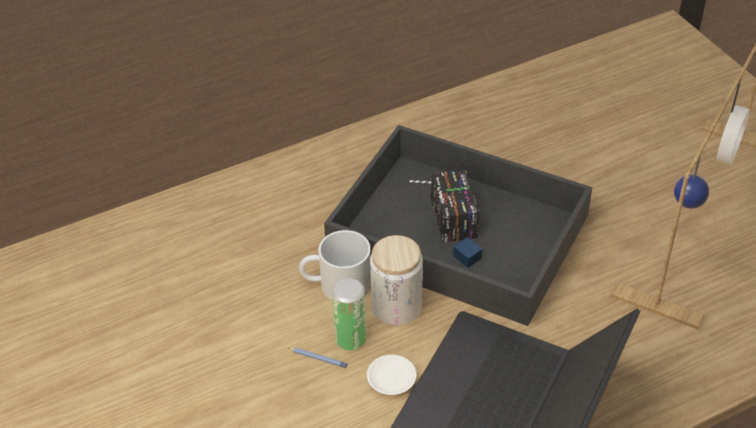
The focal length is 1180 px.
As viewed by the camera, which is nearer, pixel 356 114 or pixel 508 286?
pixel 508 286

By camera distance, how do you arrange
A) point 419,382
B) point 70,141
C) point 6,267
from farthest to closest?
point 70,141
point 6,267
point 419,382

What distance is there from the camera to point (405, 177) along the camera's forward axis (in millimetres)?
2298

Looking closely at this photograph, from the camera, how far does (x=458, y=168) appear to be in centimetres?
228.7

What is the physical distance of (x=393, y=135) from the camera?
2277 millimetres

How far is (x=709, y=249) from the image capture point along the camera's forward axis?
7.068ft

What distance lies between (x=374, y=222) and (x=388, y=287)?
269 millimetres

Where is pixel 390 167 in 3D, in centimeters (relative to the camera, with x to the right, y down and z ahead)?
(2.5, -9.2, 231.2)

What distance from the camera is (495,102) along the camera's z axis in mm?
2457

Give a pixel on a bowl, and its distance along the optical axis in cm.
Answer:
(391, 374), 196.2 cm

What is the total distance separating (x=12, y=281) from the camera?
2.13 meters

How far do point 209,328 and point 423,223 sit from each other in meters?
0.45

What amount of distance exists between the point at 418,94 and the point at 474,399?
2.02 metres

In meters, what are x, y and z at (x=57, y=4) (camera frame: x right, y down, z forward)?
(-1.144, -0.746, 4.197)

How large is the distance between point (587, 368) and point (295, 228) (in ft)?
2.13

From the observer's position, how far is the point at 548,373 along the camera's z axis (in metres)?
1.95

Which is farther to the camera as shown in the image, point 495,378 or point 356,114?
point 356,114

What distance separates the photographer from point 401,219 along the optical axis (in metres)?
2.22
